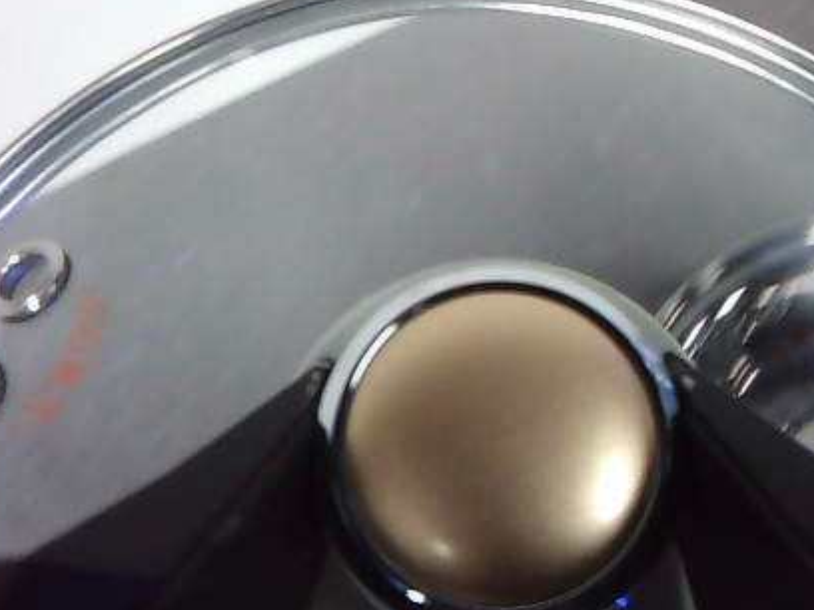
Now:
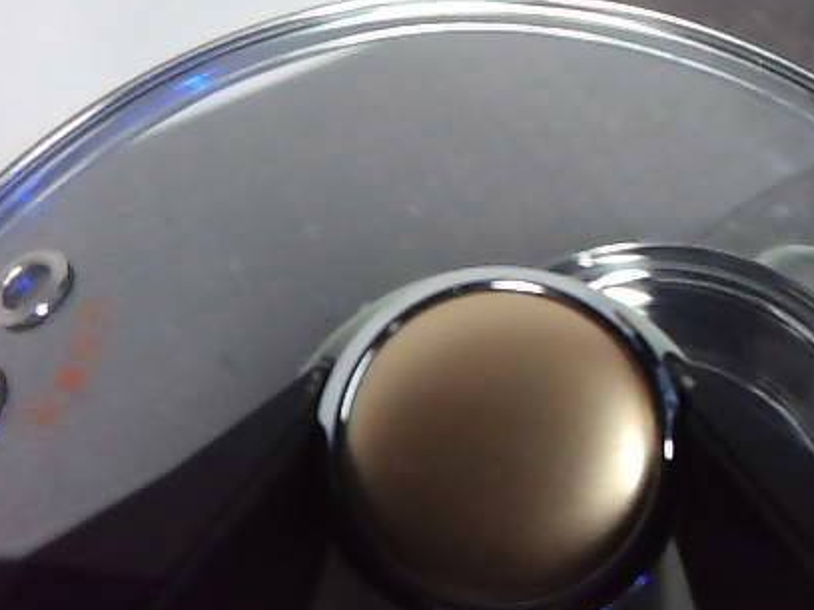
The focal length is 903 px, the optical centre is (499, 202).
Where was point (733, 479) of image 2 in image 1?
on the gripper
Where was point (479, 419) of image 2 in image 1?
moved
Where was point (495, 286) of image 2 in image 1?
moved
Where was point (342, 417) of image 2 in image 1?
moved
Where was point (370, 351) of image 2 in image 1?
moved
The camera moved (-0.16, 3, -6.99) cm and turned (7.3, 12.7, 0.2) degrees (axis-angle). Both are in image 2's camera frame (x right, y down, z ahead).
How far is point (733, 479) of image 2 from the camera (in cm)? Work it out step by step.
Match in image 1: it moves with the camera, so can't triangulate
Depth ≈ 9.6 cm
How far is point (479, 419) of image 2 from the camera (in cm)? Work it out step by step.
Match in image 1: it moved, so can't triangulate
Depth ≈ 10.6 cm
